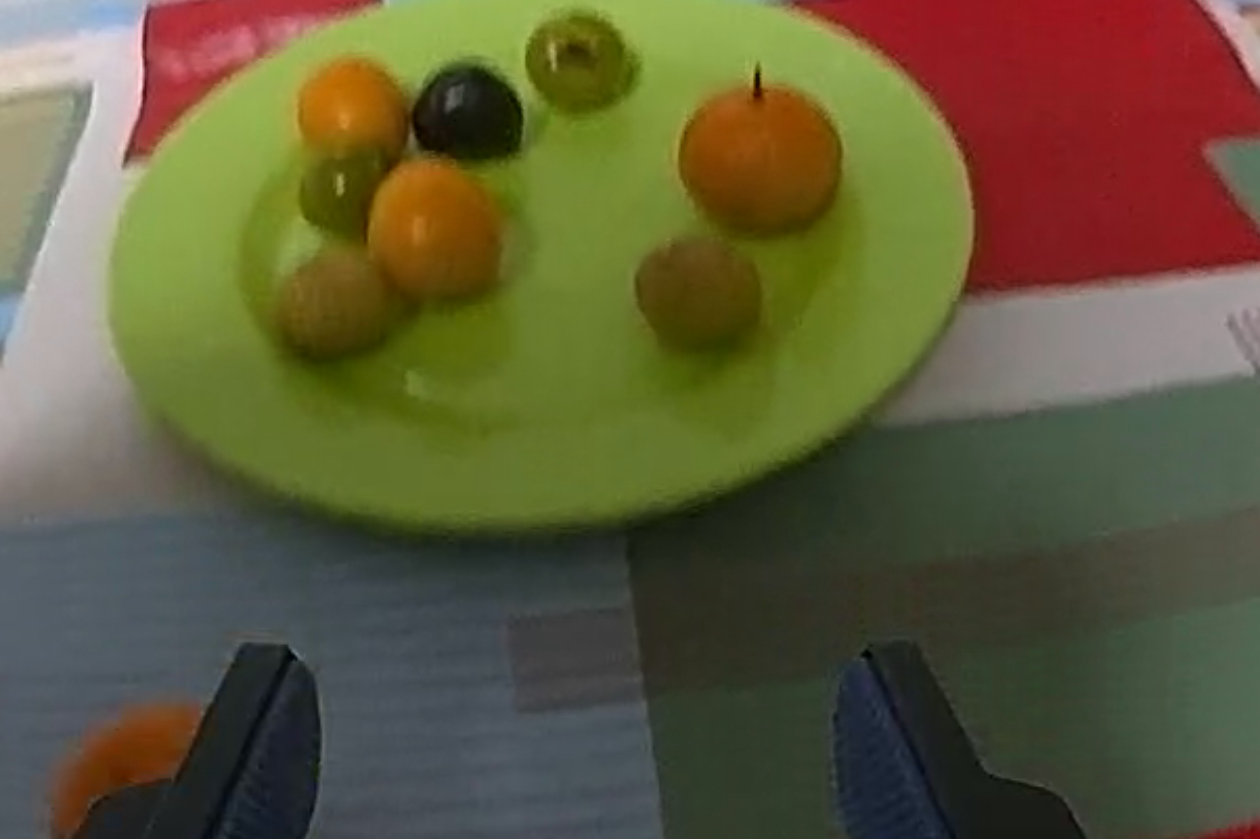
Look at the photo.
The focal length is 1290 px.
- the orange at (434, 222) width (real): 0.032 m.
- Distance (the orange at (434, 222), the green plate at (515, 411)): 0.050 m.
